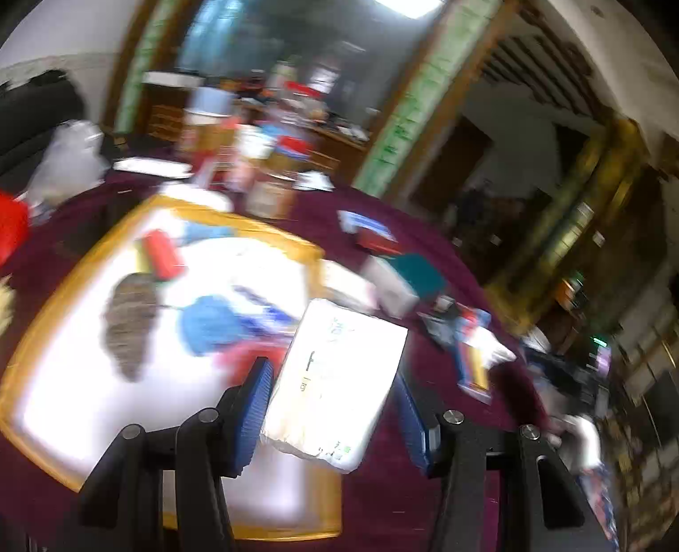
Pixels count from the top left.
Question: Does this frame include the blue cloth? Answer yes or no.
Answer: yes

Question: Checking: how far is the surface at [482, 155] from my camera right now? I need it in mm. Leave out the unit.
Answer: 4341

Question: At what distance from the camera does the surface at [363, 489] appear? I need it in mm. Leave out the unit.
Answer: 176

